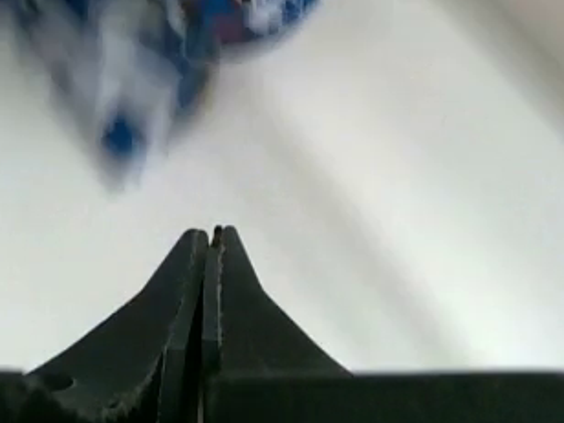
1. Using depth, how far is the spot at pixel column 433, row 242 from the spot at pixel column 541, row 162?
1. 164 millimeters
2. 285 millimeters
1
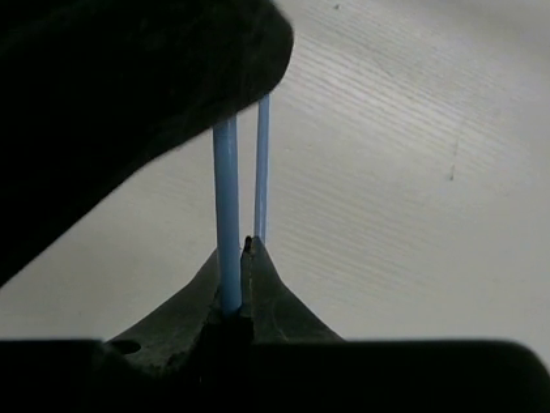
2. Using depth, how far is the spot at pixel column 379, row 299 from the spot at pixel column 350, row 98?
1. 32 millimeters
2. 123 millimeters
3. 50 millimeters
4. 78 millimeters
2
